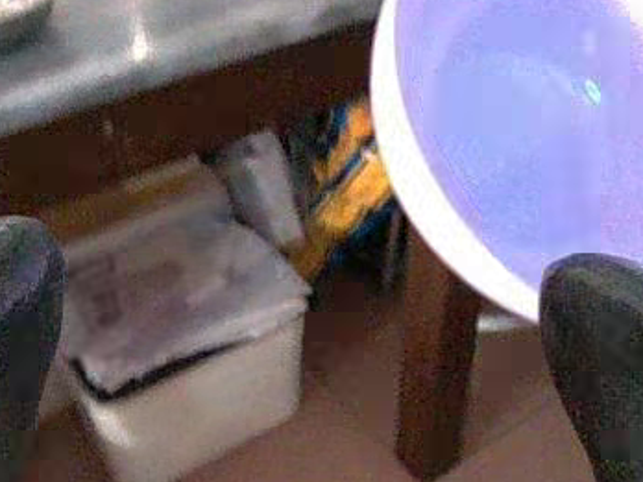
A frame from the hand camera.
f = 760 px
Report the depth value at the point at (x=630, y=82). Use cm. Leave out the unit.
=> 25.2
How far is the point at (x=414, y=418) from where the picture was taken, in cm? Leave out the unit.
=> 98.5
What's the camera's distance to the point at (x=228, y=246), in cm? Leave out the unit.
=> 103.4
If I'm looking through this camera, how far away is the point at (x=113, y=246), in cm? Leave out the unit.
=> 104.8
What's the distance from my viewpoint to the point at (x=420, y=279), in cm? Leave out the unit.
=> 85.5
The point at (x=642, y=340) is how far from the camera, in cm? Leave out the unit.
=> 8.3
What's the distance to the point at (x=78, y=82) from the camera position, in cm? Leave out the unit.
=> 43.6
